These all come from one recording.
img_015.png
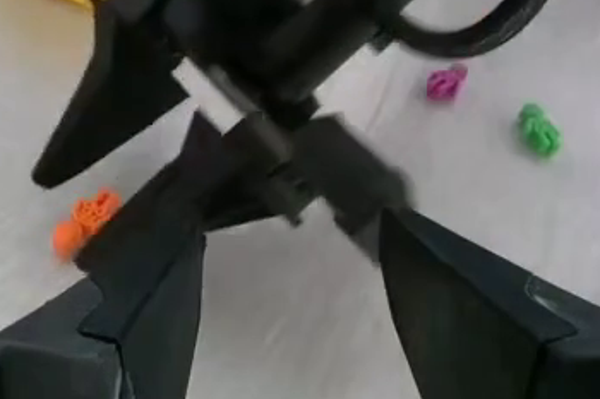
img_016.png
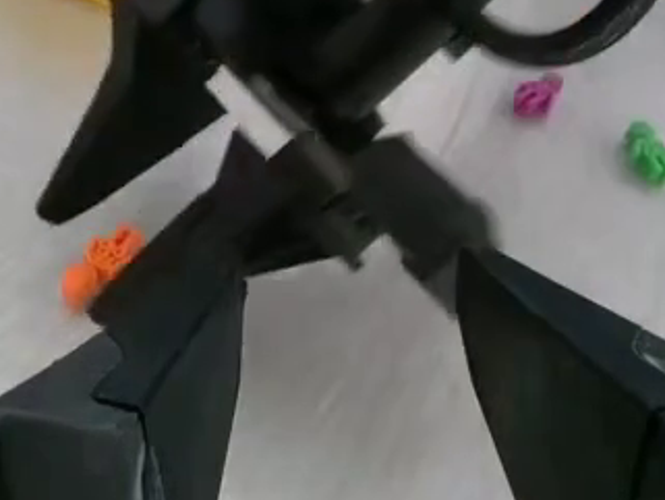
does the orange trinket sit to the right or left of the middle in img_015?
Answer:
left
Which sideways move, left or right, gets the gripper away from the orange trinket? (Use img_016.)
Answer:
right
